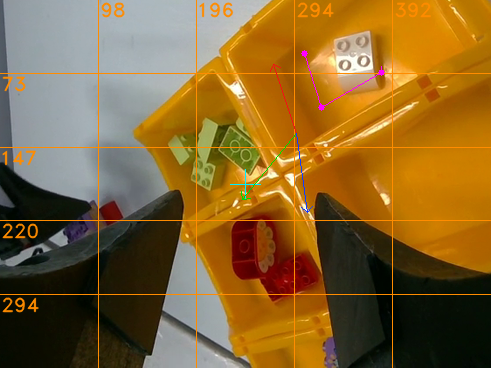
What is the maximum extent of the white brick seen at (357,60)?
4.9 cm

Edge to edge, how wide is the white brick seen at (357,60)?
3.2 cm

